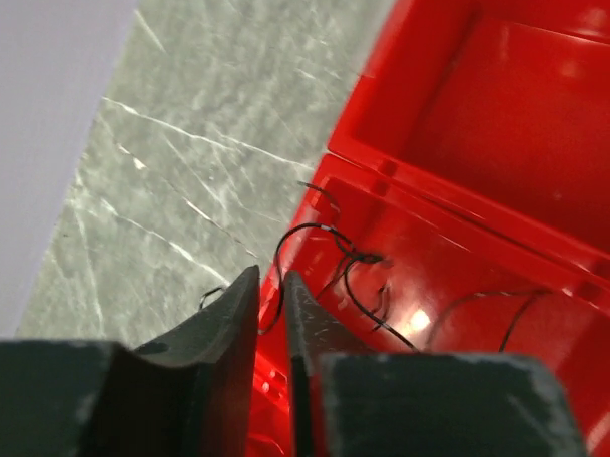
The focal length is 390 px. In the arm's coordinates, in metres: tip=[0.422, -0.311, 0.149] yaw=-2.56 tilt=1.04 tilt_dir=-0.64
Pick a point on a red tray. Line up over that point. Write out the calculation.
Red tray: at (477, 106)
Going straight down, the gripper lands at: (375, 268)
Gap right in the picture ~ 0.064 m
Gap up in the picture ~ 0.097 m
Picture right, in the arm's axes = (cos(yaw), sin(yaw)) = (cos(-2.56), sin(-2.56)) = (-0.836, -0.549)
Picture up, in the arm's axes = (-sin(yaw), cos(yaw)) = (0.549, -0.836)
Move = gap right * picture right + gap up * picture up = 0.064 * (-0.836, -0.549) + 0.097 * (0.549, -0.836) = (0.000, -0.116) m
New position = tip + move = (0.422, -0.311) + (0.000, -0.116) = (0.422, -0.427) m
Distance to move = sqrt(0.000**2 + (-0.116)**2) = 0.116 m
Already lined up (within 0.02 m)? 0.116 >= 0.02, so no
